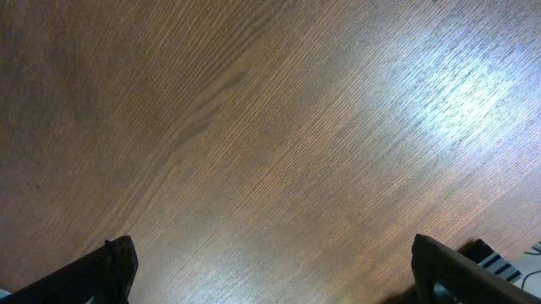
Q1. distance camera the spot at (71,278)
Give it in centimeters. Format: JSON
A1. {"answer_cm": 6.9}

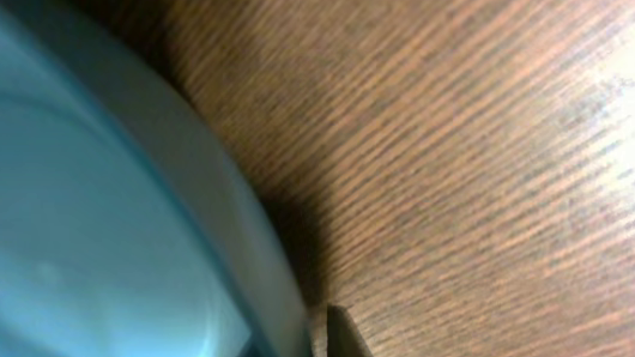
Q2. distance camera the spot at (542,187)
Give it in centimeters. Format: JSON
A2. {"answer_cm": 8.3}

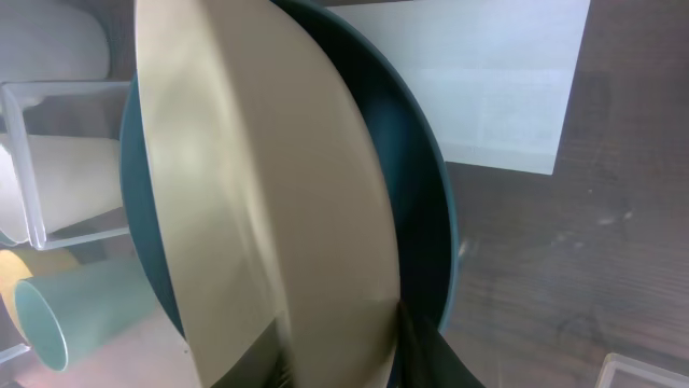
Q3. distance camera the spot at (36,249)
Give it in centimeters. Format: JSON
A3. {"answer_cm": 20.2}

